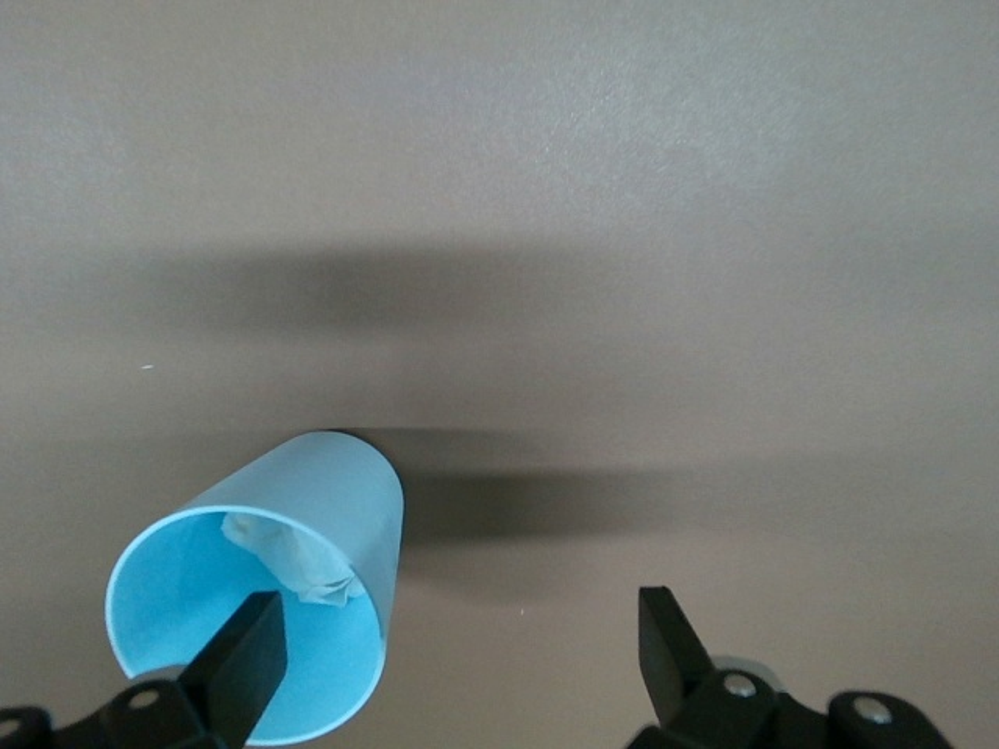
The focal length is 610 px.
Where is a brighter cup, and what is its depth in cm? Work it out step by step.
Position in the image: (323, 484)
Endpoints: (207, 489), (350, 715)
Size in pixels = √((350 - 207)² + (715 - 489)²) = 267 px
Real size ≈ 7.5 cm
Distance = focal length · real size / size in pixels = 610 · 7.5 / 267 = 17.1 cm
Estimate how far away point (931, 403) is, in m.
0.222
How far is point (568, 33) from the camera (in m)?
0.194
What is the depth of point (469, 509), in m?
0.242
